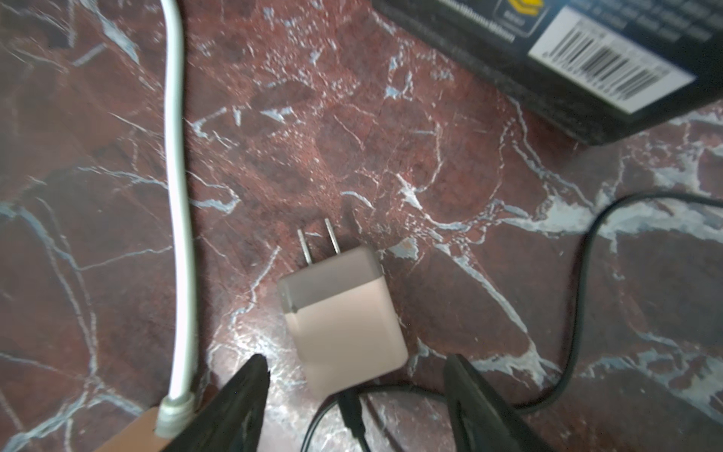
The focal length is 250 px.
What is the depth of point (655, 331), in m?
0.112
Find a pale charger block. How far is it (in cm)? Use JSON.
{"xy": [340, 313], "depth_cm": 9.8}
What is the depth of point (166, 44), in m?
0.143
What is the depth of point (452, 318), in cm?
11.8
